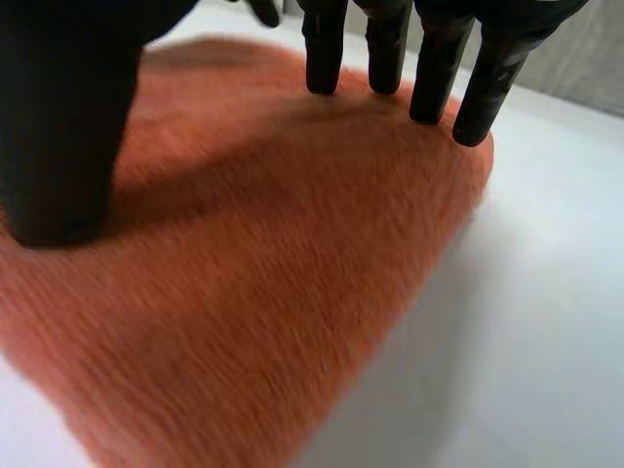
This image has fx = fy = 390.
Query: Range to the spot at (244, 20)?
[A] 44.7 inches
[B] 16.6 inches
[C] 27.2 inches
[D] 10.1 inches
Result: C
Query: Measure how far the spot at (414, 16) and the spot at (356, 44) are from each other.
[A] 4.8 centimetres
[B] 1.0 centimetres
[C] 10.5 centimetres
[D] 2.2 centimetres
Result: C
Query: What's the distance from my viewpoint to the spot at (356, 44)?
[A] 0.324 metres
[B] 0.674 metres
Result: B
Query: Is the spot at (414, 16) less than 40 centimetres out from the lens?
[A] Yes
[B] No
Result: B
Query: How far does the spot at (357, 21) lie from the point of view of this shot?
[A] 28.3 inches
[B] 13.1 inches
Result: A
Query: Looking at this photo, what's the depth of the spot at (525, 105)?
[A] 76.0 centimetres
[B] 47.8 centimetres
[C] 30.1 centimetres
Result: B
